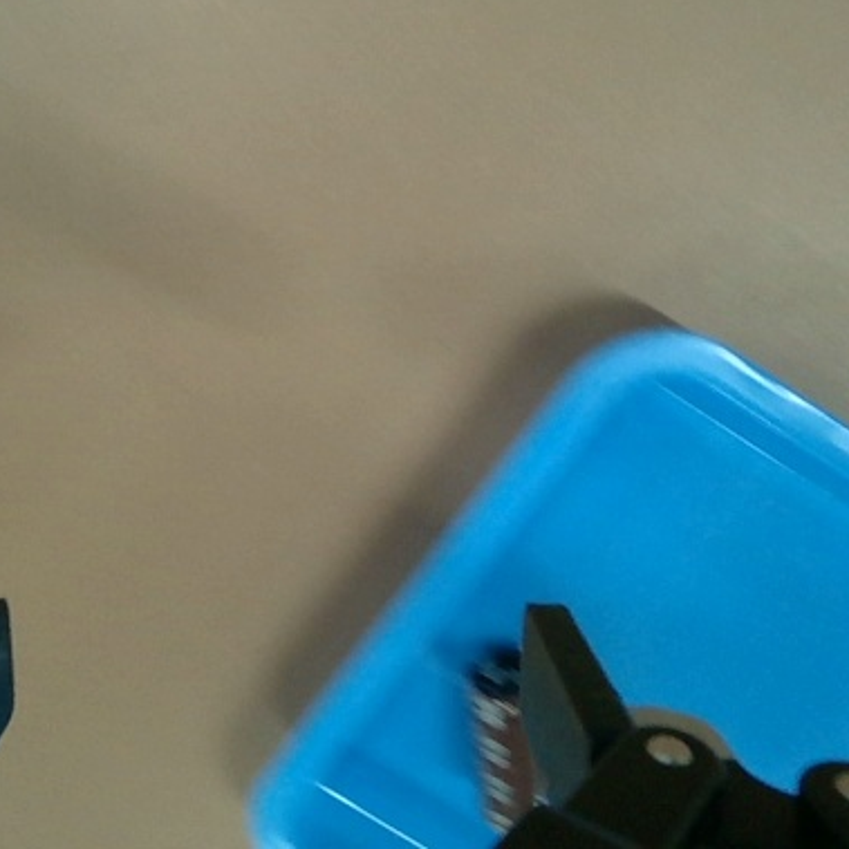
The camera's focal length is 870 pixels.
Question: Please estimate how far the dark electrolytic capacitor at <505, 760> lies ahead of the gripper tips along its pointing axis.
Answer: 14.4 centimetres.

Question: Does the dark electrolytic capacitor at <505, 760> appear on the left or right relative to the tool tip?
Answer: Right.

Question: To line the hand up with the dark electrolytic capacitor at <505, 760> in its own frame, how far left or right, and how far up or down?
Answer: 7.8 centimetres to the right / 11.2 centimetres down.

